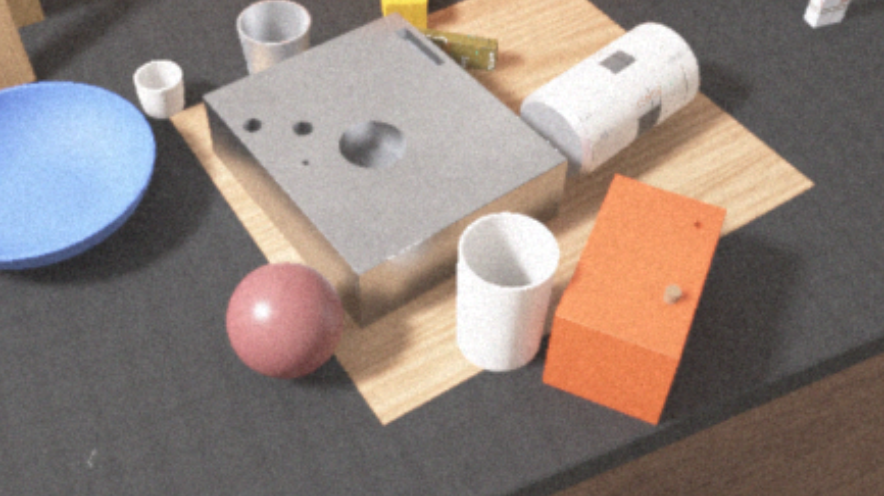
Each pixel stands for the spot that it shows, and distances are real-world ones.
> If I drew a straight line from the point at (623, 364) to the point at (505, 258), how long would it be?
~9.6 centimeters.
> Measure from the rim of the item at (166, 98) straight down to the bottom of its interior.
~2.6 centimeters.
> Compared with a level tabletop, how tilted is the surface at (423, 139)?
~0°.
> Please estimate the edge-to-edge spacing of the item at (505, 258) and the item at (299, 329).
~6.7 centimeters.
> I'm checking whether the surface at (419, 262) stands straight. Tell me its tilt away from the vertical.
~0°.
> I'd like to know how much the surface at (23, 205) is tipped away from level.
~0°.
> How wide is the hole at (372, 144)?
~4.4 centimeters.
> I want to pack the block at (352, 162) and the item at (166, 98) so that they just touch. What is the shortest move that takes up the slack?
~4.9 centimeters.
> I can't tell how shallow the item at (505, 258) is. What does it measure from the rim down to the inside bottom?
~7.3 centimeters.
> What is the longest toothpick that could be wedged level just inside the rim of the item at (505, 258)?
~5.2 centimeters.
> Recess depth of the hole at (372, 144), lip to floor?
~2.5 centimeters.
